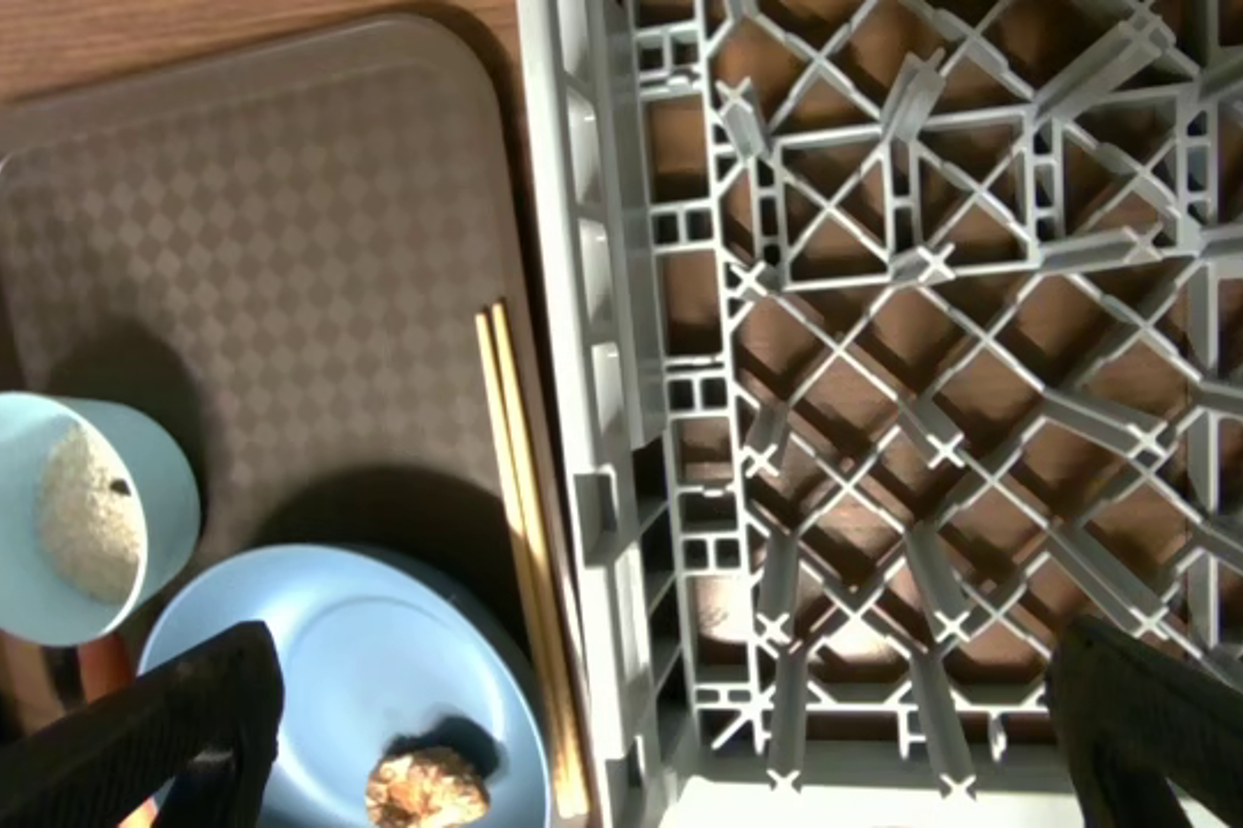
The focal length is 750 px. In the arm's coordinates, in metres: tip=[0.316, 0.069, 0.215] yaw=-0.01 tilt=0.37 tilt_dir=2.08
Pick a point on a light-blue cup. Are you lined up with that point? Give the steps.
Light-blue cup: at (3, 433)
Going straight down, the gripper lands at: (767, 450)
Error right in the image: about -0.357 m
Error up in the image: about -0.006 m (as if seen from straight overhead; perspective puts the point's pixel above the landing spot)
Image right, in the arm's axes = (cos(yaw), sin(yaw)) = (cos(-0.01), sin(-0.01)) = (1.000, -0.010)
Image up, in the arm's axes = (-sin(yaw), cos(yaw)) = (0.010, 1.000)
Move = error right * image right + error up * image up = -0.357 * (1.000, -0.010) + (-0.006) * (0.010, 1.000) = (-0.357, -0.002) m
New position = tip + move = (0.316, 0.069) + (-0.357, -0.002) = (-0.041, 0.067) m
Length of the move = sqrt((-0.357)^2 + (-0.002)^2) = 0.357 m
Lined up (within 0.02 m)? 0.357 >= 0.02, so no
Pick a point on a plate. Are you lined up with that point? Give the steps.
Plate: at (403, 665)
Going straight down, the gripper lands at: (767, 450)
Error right in the image: about -0.176 m
Error up in the image: about -0.119 m
Image right, in the arm's axes = (cos(yaw), sin(yaw)) = (cos(-0.01), sin(-0.01)) = (1.000, -0.010)
Image up, in the arm's axes = (-sin(yaw), cos(yaw)) = (0.010, 1.000)
Move = error right * image right + error up * image up = -0.176 * (1.000, -0.010) + (-0.119) * (0.010, 1.000) = (-0.177, -0.117) m
New position = tip + move = (0.316, 0.069) + (-0.177, -0.117) = (0.139, -0.048) m
Length of the move = sqrt((-0.177)^2 + (-0.117)^2) = 0.212 m
Lined up (within 0.02 m)? 0.212 >= 0.02, so no
